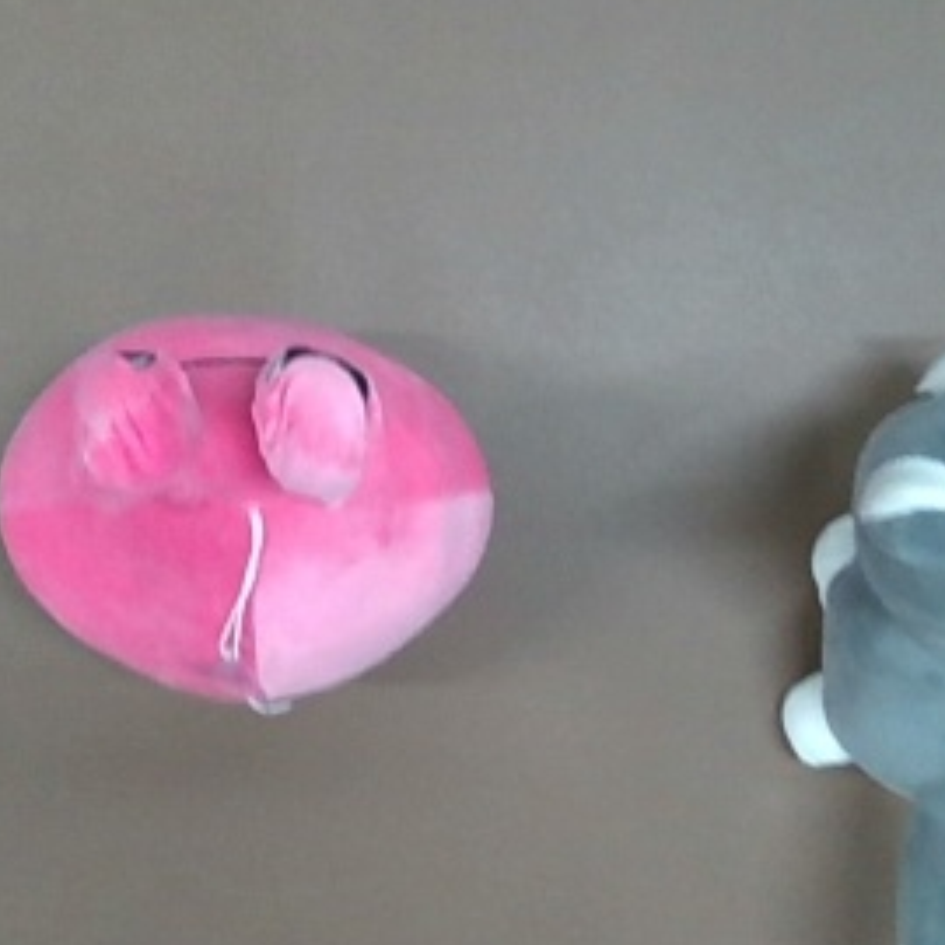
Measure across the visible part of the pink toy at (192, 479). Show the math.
Real span ~ 16.9 cm
Opposite edges: (36, 401), (443, 605)
Apparent span = sqrt((443 - 36)**2 + (605 - 401)**2) = 455 px
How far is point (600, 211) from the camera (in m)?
0.591
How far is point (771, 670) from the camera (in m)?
0.612
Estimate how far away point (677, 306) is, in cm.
59.5
